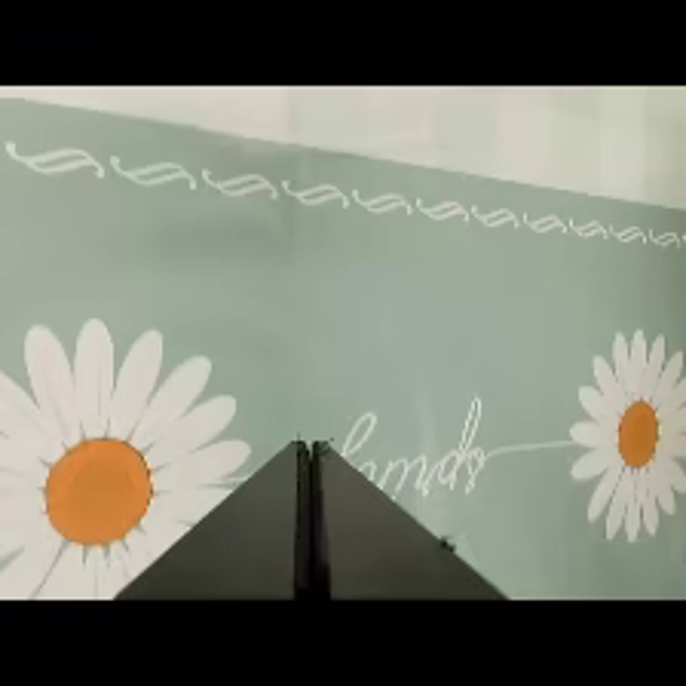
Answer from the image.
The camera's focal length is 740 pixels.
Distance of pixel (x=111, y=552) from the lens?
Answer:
about 264 millimetres
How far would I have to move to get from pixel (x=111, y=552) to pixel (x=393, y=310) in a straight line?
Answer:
about 156 millimetres
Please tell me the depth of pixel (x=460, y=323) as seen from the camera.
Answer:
about 352 millimetres
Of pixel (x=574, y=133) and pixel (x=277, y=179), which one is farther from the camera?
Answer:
pixel (x=574, y=133)
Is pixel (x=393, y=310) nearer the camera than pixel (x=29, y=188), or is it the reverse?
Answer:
pixel (x=29, y=188)
